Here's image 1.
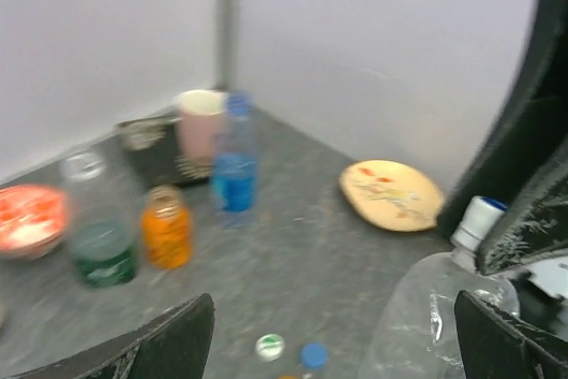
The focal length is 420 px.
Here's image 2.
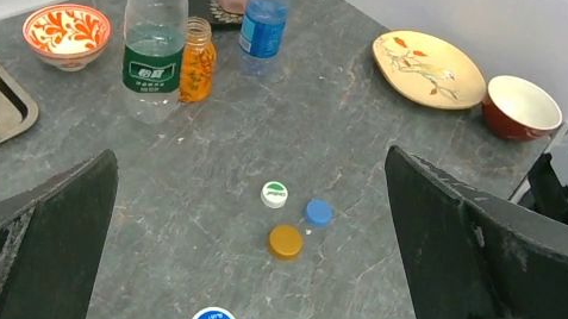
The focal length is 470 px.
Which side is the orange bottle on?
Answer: Left
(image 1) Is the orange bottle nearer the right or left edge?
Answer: Left
